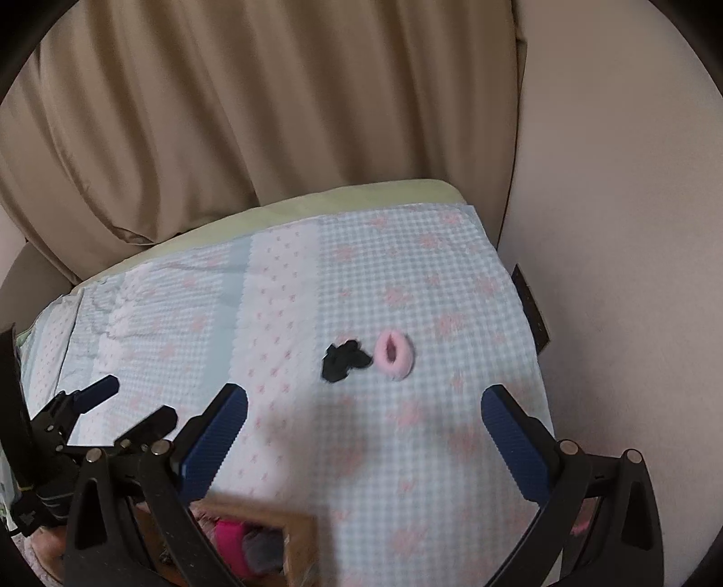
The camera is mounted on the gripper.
Not the pixel distance, the real one: how far is the point at (x=214, y=378) from the point at (x=368, y=148)? Use a full sentence.
The distance of the point at (x=214, y=378) from the point at (x=368, y=148) is about 701 millimeters.
Not the pixel distance, the real one: how far is the point at (x=527, y=215) from the point at (x=461, y=207)? Use a full sentence.
The distance of the point at (x=527, y=215) from the point at (x=461, y=207) is about 184 millimeters.
Not the pixel distance, the real one: how far is the point at (x=218, y=429) from the point at (x=459, y=324)? Use a full sentence.
The distance of the point at (x=218, y=429) from the point at (x=459, y=324) is about 419 millimeters.
does the point at (x=214, y=378) sit closer to the lens than the point at (x=461, y=207) does
Reply YES or NO.
YES.
Please tell me the depth of the point at (x=368, y=148) as seen from the camera. Use a full sentence.
The image puts the point at (x=368, y=148) at a depth of 698 millimeters.
Looking at this photo, what's the depth of the point at (x=459, y=324)? Use a full sentence.
In camera coordinates, the point at (x=459, y=324) has a depth of 444 millimeters.
ok so the point at (x=208, y=277) and the point at (x=218, y=429), which one is further away from the camera in this shot
Use a full sentence.
Depth comparison of the point at (x=208, y=277) and the point at (x=218, y=429): the farther is the point at (x=208, y=277).
camera to the point at (x=527, y=215) distance pls
Use a full sentence.
Seen from the camera, the point at (x=527, y=215) lies at a depth of 593 millimeters.
